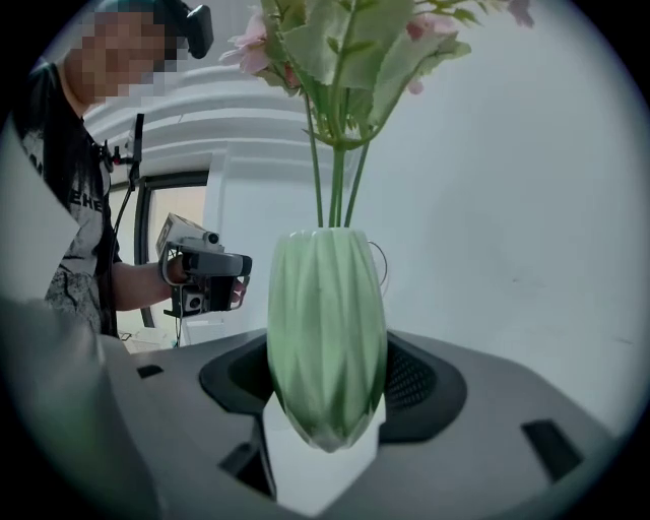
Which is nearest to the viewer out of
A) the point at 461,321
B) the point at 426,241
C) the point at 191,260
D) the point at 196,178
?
the point at 191,260

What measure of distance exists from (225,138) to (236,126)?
4.79 inches

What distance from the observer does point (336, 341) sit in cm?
6.0

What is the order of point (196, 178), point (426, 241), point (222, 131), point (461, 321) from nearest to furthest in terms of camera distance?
1. point (461, 321)
2. point (426, 241)
3. point (222, 131)
4. point (196, 178)

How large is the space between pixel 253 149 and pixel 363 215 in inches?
37.32

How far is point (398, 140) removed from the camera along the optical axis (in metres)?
0.560

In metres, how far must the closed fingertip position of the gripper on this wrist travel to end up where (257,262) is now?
1.034

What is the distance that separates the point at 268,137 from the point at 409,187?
1091mm

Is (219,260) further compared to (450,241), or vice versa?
(450,241)

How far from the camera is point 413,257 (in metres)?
0.531

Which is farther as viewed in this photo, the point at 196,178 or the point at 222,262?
the point at 196,178

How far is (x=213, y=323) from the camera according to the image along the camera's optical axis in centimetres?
66.7

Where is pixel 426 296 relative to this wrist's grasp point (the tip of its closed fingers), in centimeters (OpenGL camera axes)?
(34.4, -8.2, -36.3)

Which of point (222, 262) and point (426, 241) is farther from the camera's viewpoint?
point (426, 241)

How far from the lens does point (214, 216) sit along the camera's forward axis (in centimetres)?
87.6

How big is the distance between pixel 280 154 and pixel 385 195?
848mm

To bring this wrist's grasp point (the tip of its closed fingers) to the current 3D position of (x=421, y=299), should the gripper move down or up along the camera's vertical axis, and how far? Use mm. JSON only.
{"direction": "down", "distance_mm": 97}

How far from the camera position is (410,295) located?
1.767 ft

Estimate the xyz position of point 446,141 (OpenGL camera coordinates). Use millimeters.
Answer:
(378, 370, -348)

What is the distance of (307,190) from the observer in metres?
1.074

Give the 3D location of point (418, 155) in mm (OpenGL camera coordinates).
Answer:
(343, 384, -470)

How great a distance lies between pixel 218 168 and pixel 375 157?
103.7 cm

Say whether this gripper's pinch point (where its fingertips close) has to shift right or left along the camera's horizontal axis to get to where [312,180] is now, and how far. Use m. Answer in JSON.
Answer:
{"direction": "left", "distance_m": 0.114}

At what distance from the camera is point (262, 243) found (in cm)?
101.8

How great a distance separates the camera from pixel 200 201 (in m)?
1.087

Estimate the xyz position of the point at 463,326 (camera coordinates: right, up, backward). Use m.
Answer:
(0.379, -0.195, -0.325)
